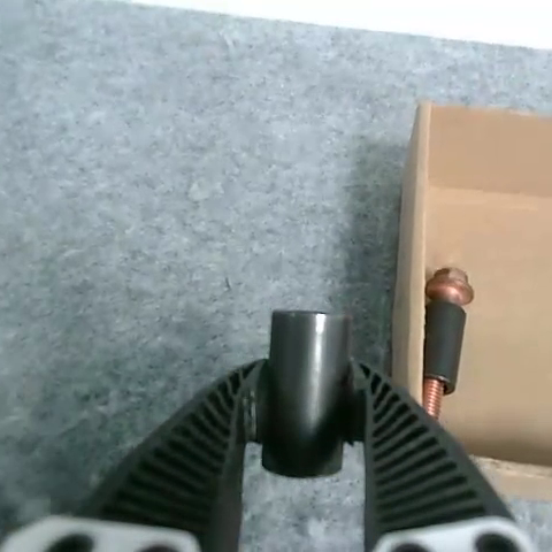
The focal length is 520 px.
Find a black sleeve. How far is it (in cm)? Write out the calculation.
Location: (308, 385)
Edges: (296, 476), (311, 311)
Size in the image = sqrt((311 - 296)^2 + (476 - 311)^2) = 166 px
Real size: about 3.4 cm
Depth = focal length * real size / size in the image = 520 * 3.4 / 166 = 10.7 cm
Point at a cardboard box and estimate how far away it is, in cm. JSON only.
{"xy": [415, 230], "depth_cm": 18.4}
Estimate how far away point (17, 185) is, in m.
0.253
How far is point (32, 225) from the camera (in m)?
0.240
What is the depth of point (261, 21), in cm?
33.9
